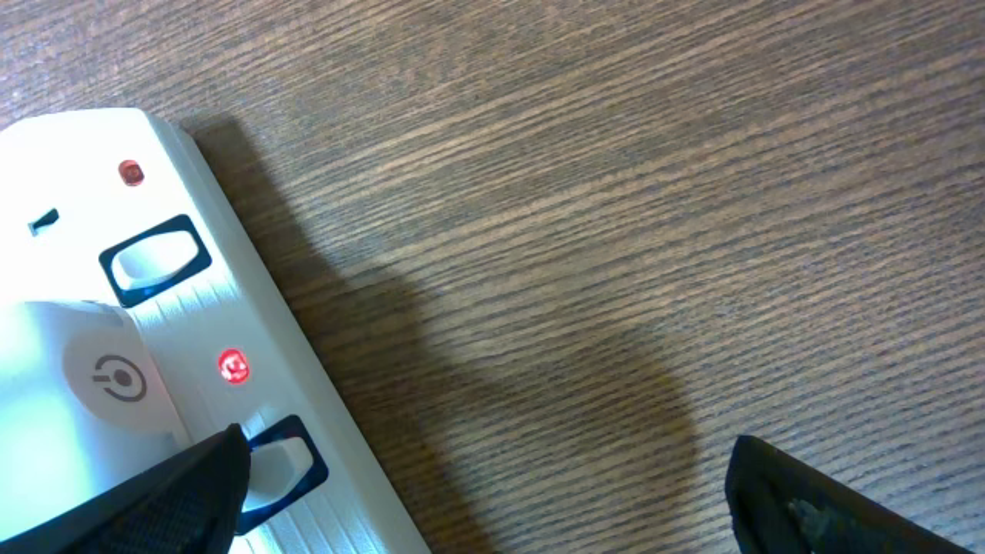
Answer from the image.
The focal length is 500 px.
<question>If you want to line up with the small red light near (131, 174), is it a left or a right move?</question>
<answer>Left.</answer>
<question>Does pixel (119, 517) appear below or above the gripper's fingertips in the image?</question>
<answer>Pixel (119, 517) appears below the gripper's fingertips in the image.</answer>
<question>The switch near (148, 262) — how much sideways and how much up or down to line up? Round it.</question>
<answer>3 inches to the left, then 1 inch up.</answer>
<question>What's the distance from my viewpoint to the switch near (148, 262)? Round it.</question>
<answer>Roughly 4 inches.</answer>
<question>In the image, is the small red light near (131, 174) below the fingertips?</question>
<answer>No.</answer>
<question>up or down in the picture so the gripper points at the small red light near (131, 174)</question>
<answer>Up.</answer>
